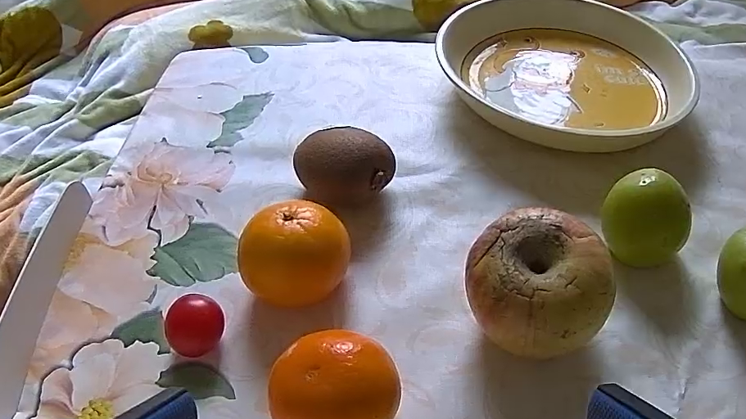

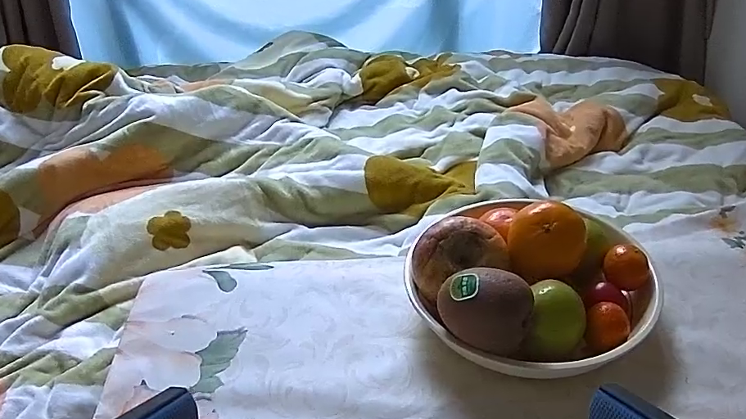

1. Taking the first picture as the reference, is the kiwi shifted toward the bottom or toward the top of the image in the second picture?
toward the bottom
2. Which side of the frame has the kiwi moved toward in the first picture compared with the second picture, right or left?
left
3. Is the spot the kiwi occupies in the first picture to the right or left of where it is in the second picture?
left
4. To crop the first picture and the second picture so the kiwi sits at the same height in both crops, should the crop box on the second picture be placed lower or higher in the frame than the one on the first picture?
lower
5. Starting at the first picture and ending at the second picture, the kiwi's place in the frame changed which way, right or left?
right
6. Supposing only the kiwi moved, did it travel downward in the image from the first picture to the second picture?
yes
